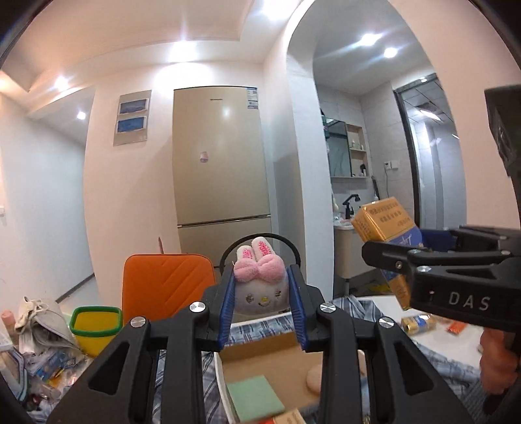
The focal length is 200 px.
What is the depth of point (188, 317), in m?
0.066
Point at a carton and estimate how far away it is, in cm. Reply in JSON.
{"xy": [384, 225], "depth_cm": 12.8}
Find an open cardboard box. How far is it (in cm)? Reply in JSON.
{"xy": [277, 355], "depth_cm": 33.7}
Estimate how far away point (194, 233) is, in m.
1.022
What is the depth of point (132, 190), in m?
1.346
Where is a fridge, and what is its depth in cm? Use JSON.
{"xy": [221, 163], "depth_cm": 104.6}
